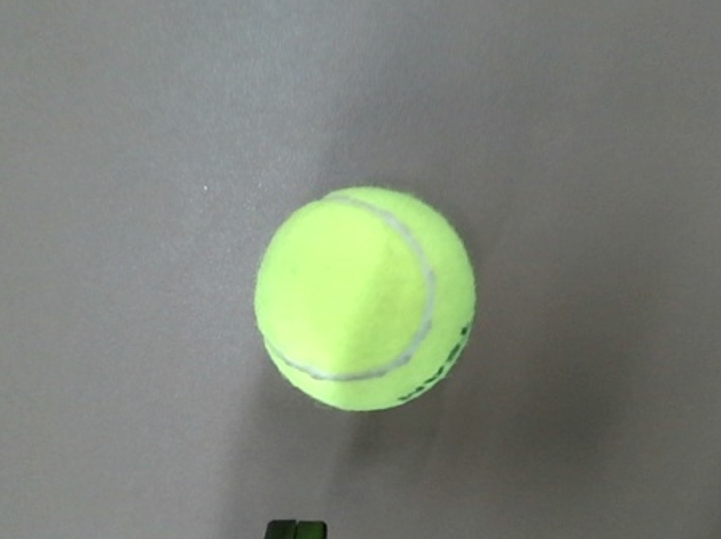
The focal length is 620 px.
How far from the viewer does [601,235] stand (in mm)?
217

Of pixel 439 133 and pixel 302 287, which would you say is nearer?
pixel 302 287

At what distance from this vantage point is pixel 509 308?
21.8 centimetres

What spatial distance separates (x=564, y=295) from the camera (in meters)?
0.218

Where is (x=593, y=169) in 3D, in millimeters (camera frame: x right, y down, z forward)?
(78, -33, 216)

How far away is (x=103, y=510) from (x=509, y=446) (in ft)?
0.494

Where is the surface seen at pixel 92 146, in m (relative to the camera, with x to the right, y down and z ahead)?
(-0.093, -0.042, 0.215)

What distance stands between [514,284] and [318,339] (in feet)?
0.262

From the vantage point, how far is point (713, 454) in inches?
8.67

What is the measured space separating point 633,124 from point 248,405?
0.163m

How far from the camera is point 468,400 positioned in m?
0.219

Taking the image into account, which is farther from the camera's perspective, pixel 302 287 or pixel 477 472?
pixel 477 472

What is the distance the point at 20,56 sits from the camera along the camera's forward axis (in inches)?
8.39

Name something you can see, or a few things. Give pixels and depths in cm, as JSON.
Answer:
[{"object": "tennis ball", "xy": [365, 299], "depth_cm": 16.9}]

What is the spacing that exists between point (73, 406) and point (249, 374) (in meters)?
0.066

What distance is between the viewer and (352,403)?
0.591 ft

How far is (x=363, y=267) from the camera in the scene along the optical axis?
16.9cm
